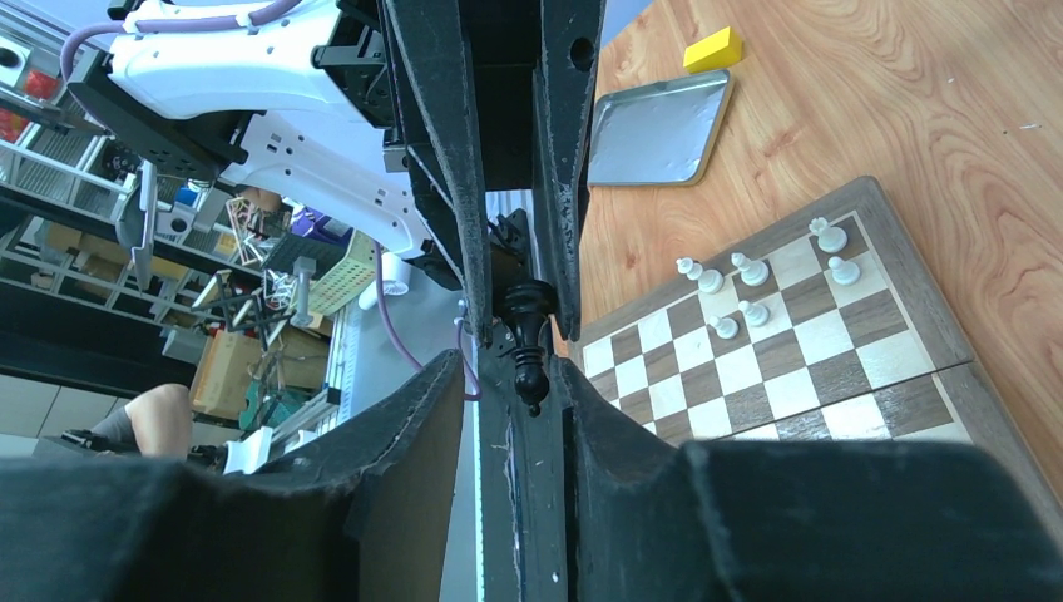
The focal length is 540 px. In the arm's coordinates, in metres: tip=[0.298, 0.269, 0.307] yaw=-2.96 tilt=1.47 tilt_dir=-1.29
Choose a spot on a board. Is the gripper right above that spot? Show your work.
Board: at (839, 373)
Spot straight below the gripper: (858, 506)
Offset right in the image ≈ 0.019 m (as if seen from straight overhead; perspective puts the point's pixel left of the landing spot)
Offset up in the image ≈ 0.073 m
Image right, in the arm's axes = (cos(yaw), sin(yaw)) = (cos(-2.96), sin(-2.96)) = (-0.984, -0.181)
Image up, in the arm's axes = (-sin(yaw), cos(yaw)) = (0.181, -0.984)
Move = offset right × image right + offset up × image up = 0.019 × (-0.984, -0.181) + 0.073 × (0.181, -0.984) = (-0.005, -0.075) m
New position = tip + move = (0.298, 0.269) + (-0.005, -0.075) = (0.293, 0.194) m
Length of the move = √((-0.005)² + (-0.075)²) = 0.075 m
Lined up (within 0.02 m)? 0.075 ≥ 0.02, so no
